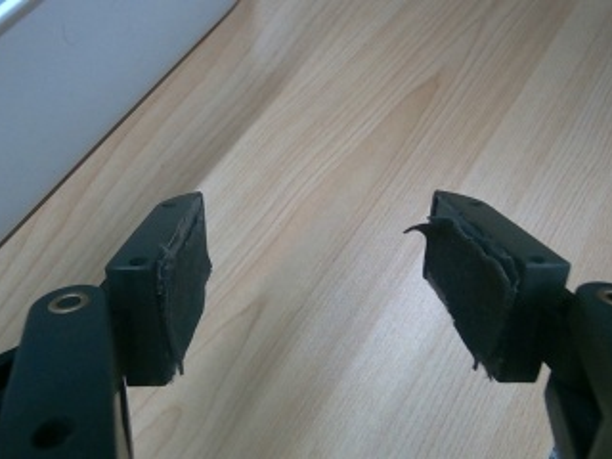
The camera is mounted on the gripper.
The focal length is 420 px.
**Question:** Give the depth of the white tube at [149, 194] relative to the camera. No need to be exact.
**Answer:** I can't spot any white tube.

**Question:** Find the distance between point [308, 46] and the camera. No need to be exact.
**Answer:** 0.21 meters

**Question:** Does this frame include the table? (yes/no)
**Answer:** yes

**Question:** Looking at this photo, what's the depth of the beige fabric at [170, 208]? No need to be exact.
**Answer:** No beige fabric in view, so I can't say.

